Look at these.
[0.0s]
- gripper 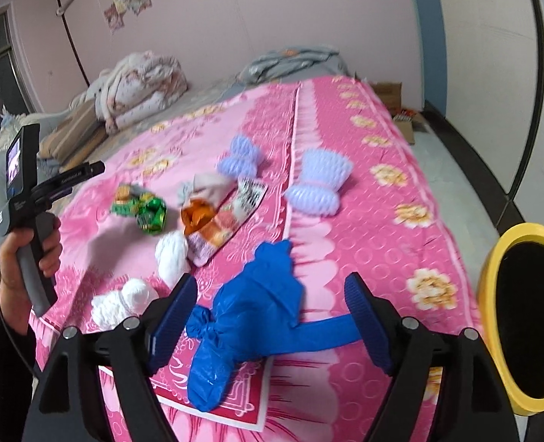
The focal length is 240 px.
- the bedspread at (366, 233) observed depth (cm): 22.0
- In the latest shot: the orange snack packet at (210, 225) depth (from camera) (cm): 24.7
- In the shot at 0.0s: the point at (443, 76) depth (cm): 89.1
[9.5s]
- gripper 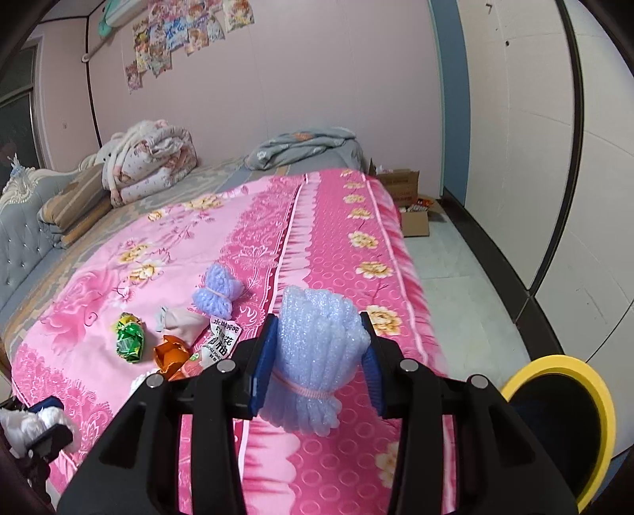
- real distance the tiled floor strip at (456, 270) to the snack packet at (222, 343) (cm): 120.7
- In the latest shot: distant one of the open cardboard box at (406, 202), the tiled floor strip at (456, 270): open cardboard box
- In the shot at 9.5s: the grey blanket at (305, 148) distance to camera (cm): 112.8
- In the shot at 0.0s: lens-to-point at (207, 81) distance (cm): 157.0
